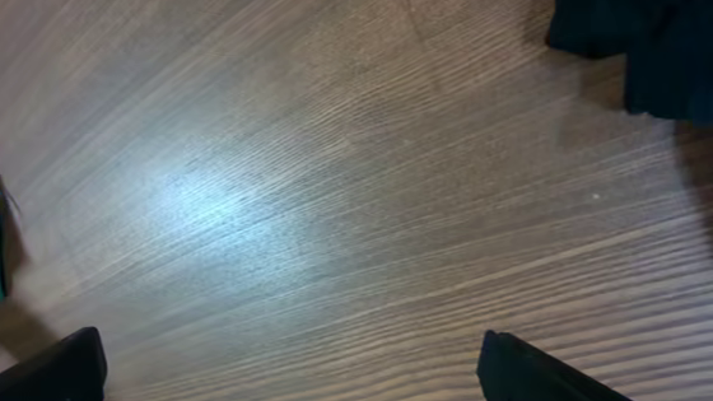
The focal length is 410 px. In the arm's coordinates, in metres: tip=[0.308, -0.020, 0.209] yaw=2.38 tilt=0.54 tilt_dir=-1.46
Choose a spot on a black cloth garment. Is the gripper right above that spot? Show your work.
Black cloth garment: pixel (632, 13)
Spot straight below the gripper: (431, 222)
Error right in the image: about 0.097 m
Error up in the image: about 0.116 m
Image right, in the arm's axes = (cos(yaw), sin(yaw)) = (cos(2.38), sin(2.38)) = (-0.724, 0.690)
Image up, in the arm's axes = (-sin(yaw), cos(yaw)) = (-0.690, -0.724)
Move = error right * image right + error up * image up = 0.097 * (-0.724, 0.690) + 0.116 * (-0.690, -0.724) = (-0.150, -0.017) m
Target = tip + move = (0.308, -0.020) + (-0.150, -0.017) = (0.158, -0.037) m
Distance to move = sqrt((-0.150)^2 + (-0.017)^2) = 0.151 m
Lined up (within 0.02 m)? 0.151 >= 0.02, so no
